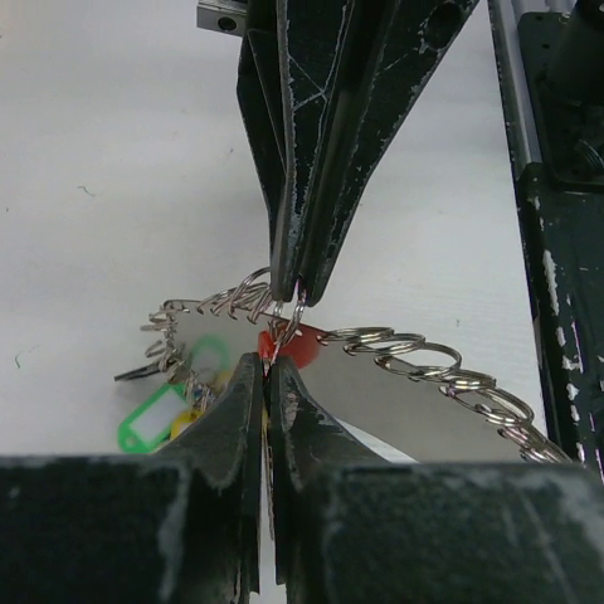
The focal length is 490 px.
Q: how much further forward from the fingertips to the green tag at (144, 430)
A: 2.1cm.
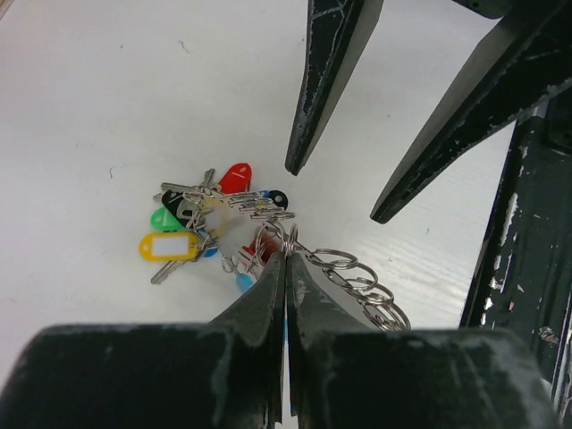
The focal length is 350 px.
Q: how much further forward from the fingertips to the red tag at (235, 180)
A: 11.5cm.
